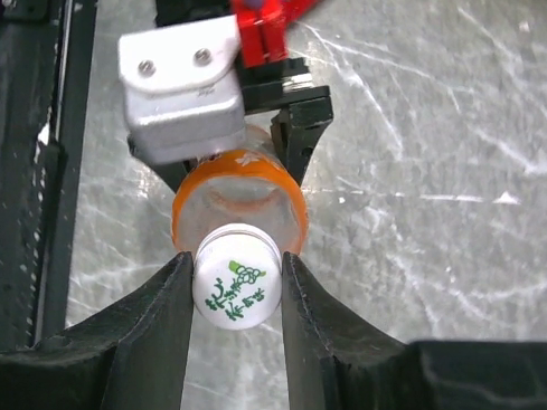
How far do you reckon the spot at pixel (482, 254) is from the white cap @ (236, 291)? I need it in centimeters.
about 36.2cm

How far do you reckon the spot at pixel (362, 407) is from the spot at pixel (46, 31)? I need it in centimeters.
about 48.7cm

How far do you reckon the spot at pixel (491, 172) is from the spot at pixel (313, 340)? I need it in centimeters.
about 42.0cm

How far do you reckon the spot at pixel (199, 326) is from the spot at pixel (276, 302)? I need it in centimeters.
about 28.9cm

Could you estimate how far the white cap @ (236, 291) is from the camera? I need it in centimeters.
about 13.9cm

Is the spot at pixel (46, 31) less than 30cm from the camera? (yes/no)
no

